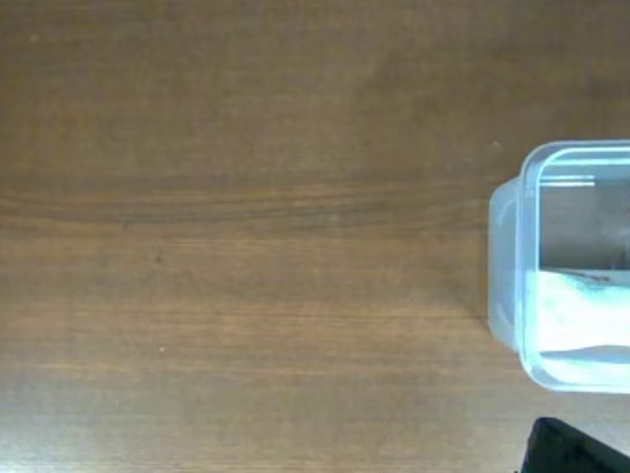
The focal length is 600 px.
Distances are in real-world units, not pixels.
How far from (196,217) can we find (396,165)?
0.147 meters

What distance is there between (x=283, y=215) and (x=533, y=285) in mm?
174

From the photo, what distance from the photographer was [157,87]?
1.430 ft

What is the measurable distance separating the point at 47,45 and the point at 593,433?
1.583 ft

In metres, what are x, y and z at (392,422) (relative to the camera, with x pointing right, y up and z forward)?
(0.053, -0.130, 0.429)

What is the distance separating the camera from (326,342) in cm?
43.0

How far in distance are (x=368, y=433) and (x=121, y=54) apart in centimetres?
33.0

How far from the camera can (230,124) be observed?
436 millimetres

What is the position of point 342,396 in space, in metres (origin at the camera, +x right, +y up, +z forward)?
(0.018, -0.113, 0.429)

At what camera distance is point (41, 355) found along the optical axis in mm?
425

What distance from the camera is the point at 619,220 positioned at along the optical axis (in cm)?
43.7

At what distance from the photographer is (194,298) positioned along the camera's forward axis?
0.429 metres

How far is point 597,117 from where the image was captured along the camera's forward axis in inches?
17.39

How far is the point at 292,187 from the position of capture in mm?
435

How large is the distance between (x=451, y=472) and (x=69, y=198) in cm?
33.8

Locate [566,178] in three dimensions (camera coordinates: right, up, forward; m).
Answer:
(0.170, 0.040, 0.435)

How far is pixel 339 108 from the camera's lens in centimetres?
43.8

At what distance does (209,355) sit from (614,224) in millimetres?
295
